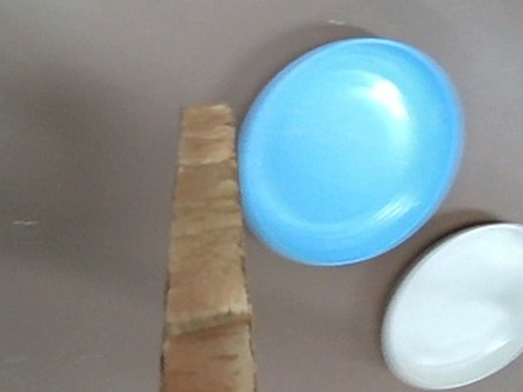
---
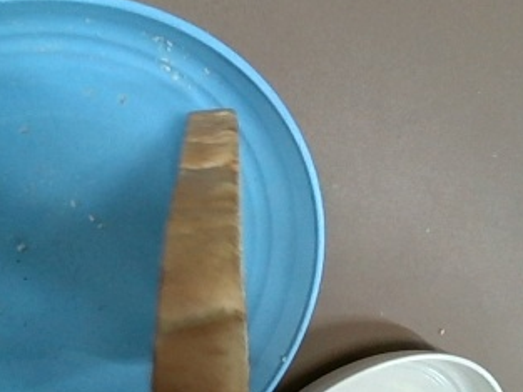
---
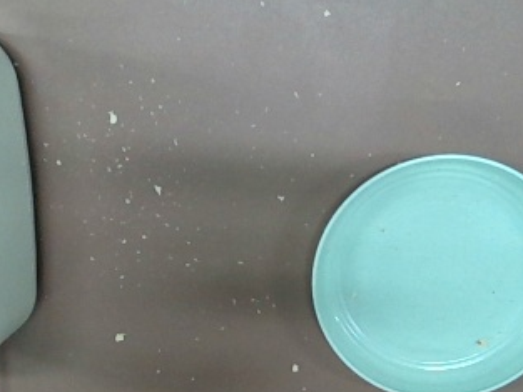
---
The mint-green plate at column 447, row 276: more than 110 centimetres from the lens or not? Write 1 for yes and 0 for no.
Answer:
0
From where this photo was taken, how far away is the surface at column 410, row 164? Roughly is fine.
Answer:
48 centimetres.
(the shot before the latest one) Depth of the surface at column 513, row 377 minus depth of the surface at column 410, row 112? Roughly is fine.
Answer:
11 centimetres.
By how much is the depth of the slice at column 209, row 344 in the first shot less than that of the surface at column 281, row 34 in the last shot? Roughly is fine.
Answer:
36 centimetres.
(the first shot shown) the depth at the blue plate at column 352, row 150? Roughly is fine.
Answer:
55 centimetres.
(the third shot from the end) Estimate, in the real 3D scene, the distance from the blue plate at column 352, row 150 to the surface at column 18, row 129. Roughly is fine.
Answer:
27 centimetres.
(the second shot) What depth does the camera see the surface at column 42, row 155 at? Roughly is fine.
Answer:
22 centimetres.
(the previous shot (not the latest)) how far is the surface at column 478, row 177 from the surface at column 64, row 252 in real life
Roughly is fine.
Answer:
20 centimetres.
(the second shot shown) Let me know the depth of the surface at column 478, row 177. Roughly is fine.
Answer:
33 centimetres.
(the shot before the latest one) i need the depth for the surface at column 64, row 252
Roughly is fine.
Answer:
23 centimetres.
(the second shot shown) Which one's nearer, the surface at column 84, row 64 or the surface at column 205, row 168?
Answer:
The surface at column 205, row 168.
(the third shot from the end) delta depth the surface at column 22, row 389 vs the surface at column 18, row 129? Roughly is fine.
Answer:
9 centimetres.
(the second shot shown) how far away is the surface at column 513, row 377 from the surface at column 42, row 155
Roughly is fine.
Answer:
32 centimetres.
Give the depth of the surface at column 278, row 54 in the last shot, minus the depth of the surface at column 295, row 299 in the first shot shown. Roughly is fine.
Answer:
-13 centimetres.
